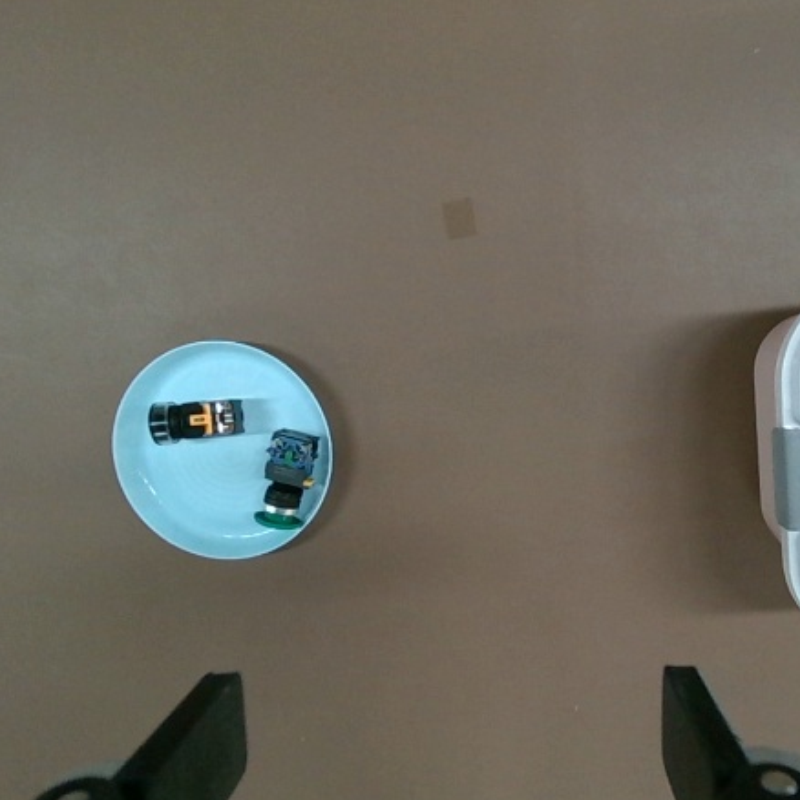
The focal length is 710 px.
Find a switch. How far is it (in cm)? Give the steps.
Location: (207, 417)
Endpoints: (150, 424), (241, 417)
Size in the image = √((241 − 150)² + (424 − 417)²) = 91 px
Actual size ≈ 7.1 cm
Distance from the camera = focal length × actual size / size in the image = 710 × 7.1 / 91 = 55.4 cm
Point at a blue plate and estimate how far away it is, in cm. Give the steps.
Location: (189, 495)
Endpoints: (112, 451), (333, 451)
Size in the image = 333 − 112 = 221 px
Actual size ≈ 18.4 cm
Distance from the camera = focal length × actual size / size in the image = 710 × 18.4 / 221 = 59.1 cm
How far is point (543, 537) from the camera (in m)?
0.603
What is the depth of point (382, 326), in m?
0.583
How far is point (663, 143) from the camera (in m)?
0.556
